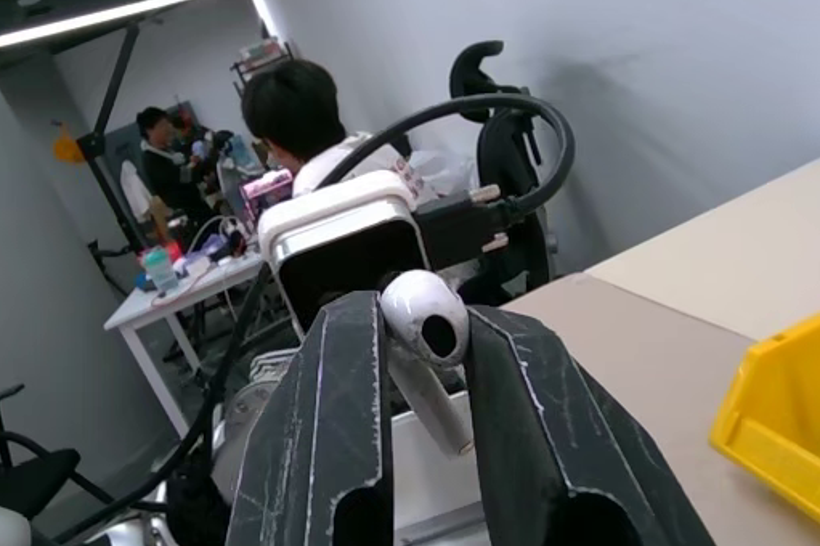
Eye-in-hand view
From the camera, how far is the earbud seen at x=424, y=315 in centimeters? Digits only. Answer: 9.3
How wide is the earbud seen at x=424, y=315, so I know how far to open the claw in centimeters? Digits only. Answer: 1.1
